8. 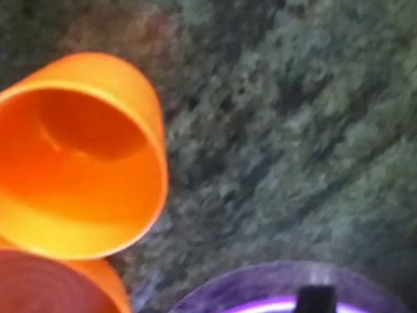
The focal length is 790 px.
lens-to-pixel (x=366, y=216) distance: 0.432 metres
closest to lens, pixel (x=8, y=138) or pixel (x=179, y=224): pixel (x=8, y=138)
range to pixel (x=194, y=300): 0.456 metres
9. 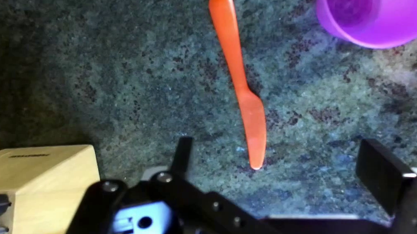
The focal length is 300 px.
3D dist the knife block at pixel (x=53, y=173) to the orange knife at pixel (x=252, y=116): 0.184 metres
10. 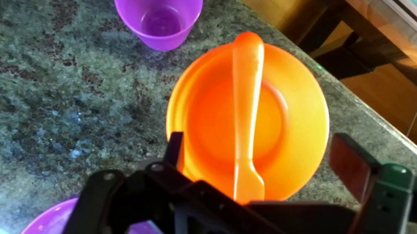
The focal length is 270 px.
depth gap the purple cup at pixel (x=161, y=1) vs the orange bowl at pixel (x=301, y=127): 0.085 metres
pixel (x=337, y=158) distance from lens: 0.152 metres
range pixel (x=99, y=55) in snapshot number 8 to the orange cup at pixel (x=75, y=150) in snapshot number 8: 0.052 metres
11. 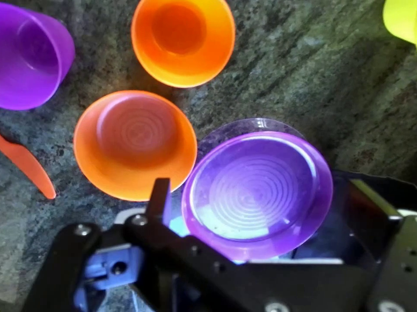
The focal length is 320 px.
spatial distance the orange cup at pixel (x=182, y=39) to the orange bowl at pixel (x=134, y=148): 0.129 metres
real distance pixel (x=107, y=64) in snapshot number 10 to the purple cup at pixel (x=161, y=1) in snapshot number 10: 0.094 metres
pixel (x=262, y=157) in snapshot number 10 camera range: 0.238 metres
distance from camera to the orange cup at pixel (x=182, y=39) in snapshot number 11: 0.311 metres
